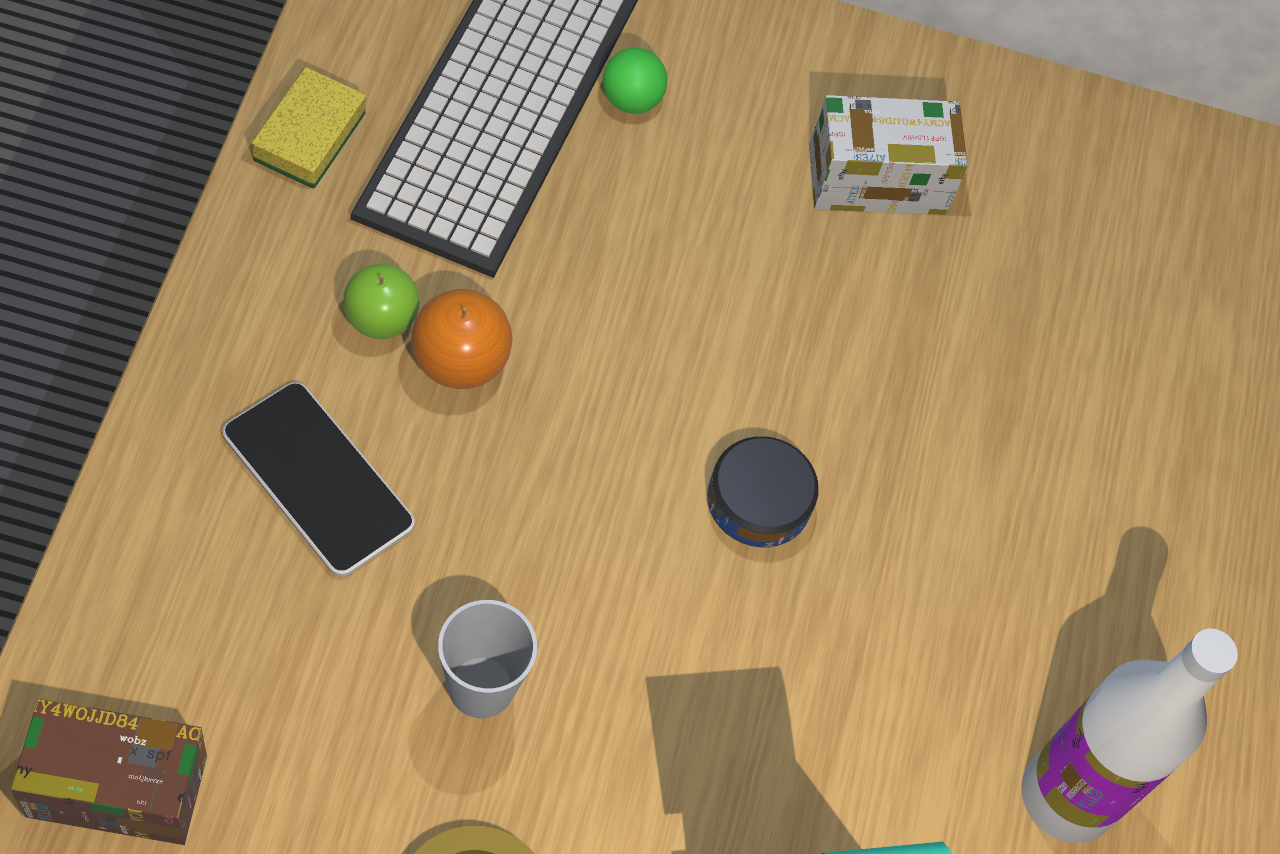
Question: quick q: the sponge at (x=308, y=127) under 3 ft from the cam? Answer yes or no.
Answer: No

Question: The keyboard at (x=490, y=126) to the spot at pixel (x=274, y=808), how far? [feet]
Answer: The direct distance between the keyboard at (x=490, y=126) and the spot at pixel (x=274, y=808) works out to 2.0 ft.

Question: Order the bottle at (x=1124, y=740) and the keyboard at (x=490, y=126) by distance to the camera: which is closest?
Answer: Of the bottle at (x=1124, y=740) and the keyboard at (x=490, y=126), the shallower in depth is the bottle.

Question: Say which is more distant from the camera: the spot at pixel (x=899, y=542) or the box at (x=110, y=771).
Answer: As for the spot at pixel (x=899, y=542) and the box at (x=110, y=771), the farther away is the spot at pixel (x=899, y=542).

Question: What depth would a depth sensor at the camera report for the spot at pixel (x=507, y=284)? [feet]
Answer: Along the camera's viewing axis, the spot at pixel (x=507, y=284) is 5.7 ft out.

Question: Could you tell me how far apart the sponge at (x=308, y=127) and the bottle at (x=1124, y=740) really are? [feet]
Answer: Going straight from the sponge at (x=308, y=127) to the bottle at (x=1124, y=740) covers 2.7 ft.

Question: depth from camera for the spot at pixel (x=709, y=429)
[feet]
Answer: The image puts the spot at pixel (x=709, y=429) at a depth of 5.5 ft.

Question: distance from camera to the spot at pixel (x=1207, y=739)? [feet]
Answer: The scene depth at the spot at pixel (x=1207, y=739) is 5.3 ft.

